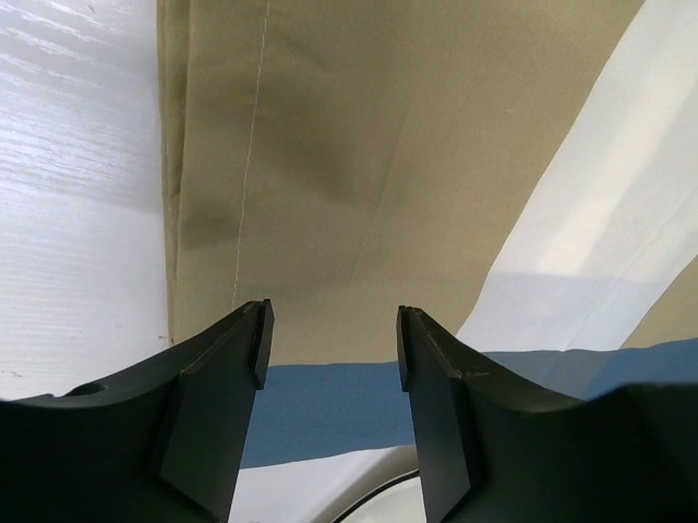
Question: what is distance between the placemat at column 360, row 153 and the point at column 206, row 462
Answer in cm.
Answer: 10.8 centimeters

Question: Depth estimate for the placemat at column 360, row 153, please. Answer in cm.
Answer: 15.2 centimeters

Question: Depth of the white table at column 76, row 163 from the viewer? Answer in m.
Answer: 0.129 meters

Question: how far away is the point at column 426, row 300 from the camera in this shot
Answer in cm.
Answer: 21.3 centimeters

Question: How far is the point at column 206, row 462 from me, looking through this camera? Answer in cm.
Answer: 9.3 centimeters

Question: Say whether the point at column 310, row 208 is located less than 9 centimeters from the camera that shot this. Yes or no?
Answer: no

